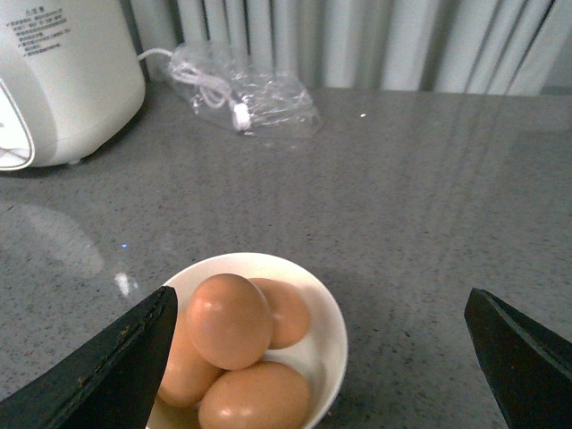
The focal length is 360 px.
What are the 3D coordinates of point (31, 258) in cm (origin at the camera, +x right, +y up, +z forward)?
(-21.5, -3.4, 29.7)

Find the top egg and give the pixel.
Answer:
(229,320)

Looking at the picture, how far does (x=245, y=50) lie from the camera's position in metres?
0.517

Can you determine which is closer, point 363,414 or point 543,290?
point 363,414

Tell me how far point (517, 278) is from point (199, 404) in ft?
0.813

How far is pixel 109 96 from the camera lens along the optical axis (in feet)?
1.250

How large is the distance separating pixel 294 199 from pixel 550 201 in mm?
249

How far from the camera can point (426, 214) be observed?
33.1 centimetres

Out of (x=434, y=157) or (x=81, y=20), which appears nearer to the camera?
(x=81, y=20)

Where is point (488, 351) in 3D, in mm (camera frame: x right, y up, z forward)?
(51, -34, 90)

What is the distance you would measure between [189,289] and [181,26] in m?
0.472

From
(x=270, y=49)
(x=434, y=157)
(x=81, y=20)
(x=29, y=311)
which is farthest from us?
(x=270, y=49)

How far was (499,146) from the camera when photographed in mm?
417

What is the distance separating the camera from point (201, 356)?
0.178m

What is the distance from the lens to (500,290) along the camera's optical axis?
0.876 feet

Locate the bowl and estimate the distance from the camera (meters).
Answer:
(325, 332), 0.208 meters

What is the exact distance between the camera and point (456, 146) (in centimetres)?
41.9

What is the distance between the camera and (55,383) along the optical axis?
0.064m

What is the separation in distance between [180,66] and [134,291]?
36.7 centimetres
